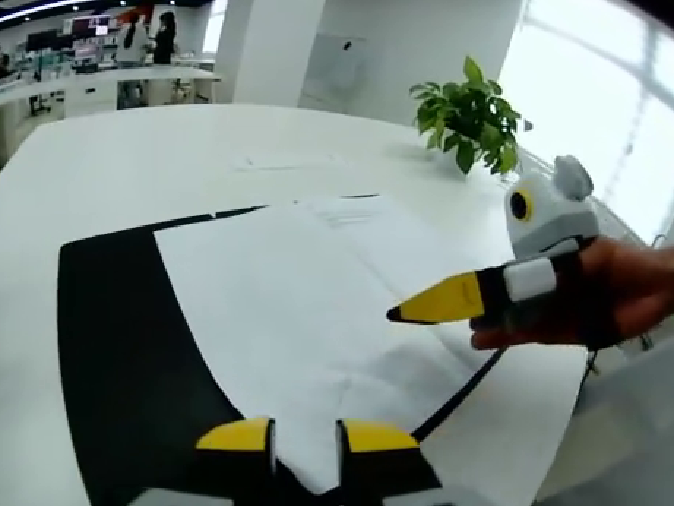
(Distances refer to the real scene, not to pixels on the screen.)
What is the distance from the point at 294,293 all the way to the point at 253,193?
206 mm

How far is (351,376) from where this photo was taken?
0.216m

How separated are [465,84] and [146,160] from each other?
36.17 inches

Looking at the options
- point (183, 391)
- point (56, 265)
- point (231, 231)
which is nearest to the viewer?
point (183, 391)

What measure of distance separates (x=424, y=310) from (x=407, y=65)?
3.066 m

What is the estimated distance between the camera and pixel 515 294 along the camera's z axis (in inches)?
6.33

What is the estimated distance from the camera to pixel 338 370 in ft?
0.713

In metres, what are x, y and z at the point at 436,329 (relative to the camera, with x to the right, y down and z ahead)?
(0.097, 0.072, 0.279)

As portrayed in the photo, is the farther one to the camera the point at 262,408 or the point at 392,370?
the point at 392,370

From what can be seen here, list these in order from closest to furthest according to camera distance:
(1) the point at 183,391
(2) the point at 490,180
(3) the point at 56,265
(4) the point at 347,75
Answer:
1. (1) the point at 183,391
2. (3) the point at 56,265
3. (2) the point at 490,180
4. (4) the point at 347,75

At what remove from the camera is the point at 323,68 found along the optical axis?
3.141 metres

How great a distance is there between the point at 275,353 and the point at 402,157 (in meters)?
0.780

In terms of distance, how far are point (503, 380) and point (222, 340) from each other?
10.57 inches

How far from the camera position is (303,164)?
57.2 centimetres

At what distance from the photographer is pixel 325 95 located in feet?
10.797

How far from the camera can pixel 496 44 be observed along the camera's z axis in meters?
1.912

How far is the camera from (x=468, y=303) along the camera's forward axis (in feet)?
0.563

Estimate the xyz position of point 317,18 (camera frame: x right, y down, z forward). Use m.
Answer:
(-0.114, -2.317, 2.384)

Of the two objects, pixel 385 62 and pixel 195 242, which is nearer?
pixel 195 242

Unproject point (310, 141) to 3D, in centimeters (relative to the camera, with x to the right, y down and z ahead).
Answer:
(-6.1, -27.9, 73.2)

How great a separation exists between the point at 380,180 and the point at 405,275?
1.085 ft

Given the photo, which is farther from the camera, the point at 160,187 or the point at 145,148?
the point at 145,148

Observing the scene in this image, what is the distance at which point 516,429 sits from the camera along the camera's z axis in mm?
214
